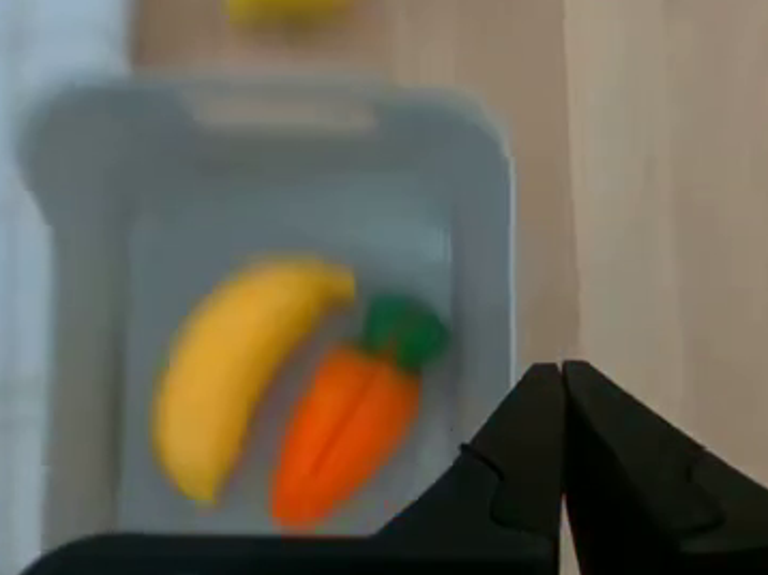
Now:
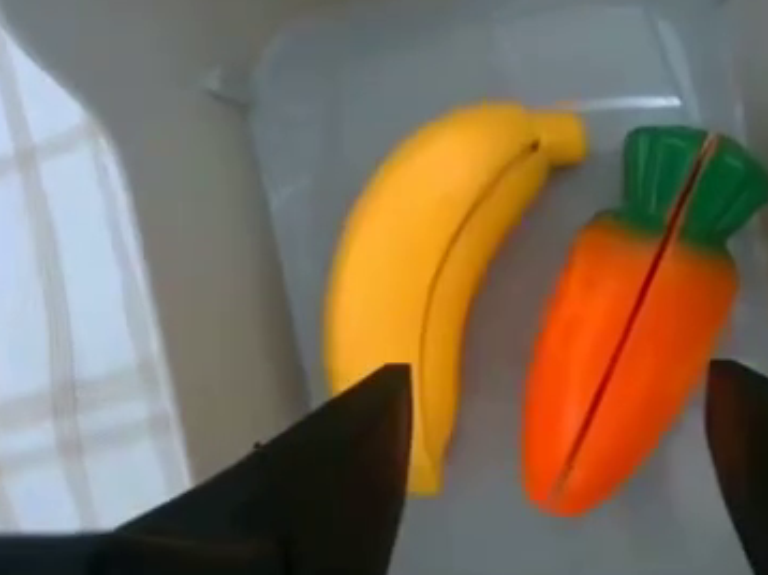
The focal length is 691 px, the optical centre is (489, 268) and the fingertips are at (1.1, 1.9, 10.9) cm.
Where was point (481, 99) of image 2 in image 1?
[290, 252]
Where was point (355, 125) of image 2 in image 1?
[200, 249]
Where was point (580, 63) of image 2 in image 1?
[361, 234]
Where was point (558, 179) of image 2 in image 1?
[333, 306]
